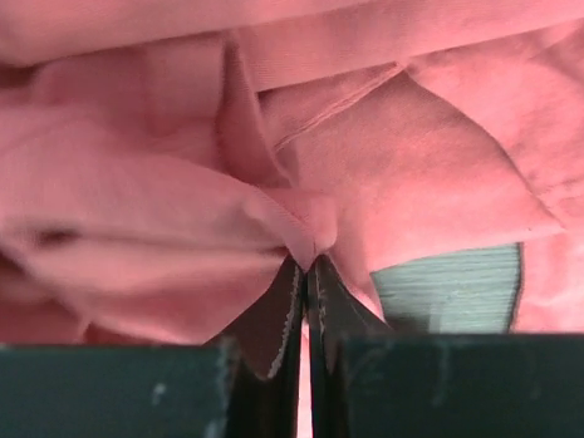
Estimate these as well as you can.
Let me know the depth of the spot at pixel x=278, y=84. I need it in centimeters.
14.8 centimeters

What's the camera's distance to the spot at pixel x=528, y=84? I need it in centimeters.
14.7 centimeters

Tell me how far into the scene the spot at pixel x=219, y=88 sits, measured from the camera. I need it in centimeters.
14.6 centimeters

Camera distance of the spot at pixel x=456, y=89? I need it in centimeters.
15.1 centimeters

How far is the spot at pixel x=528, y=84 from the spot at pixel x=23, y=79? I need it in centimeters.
15.0 centimeters

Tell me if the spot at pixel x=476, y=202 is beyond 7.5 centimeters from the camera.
yep

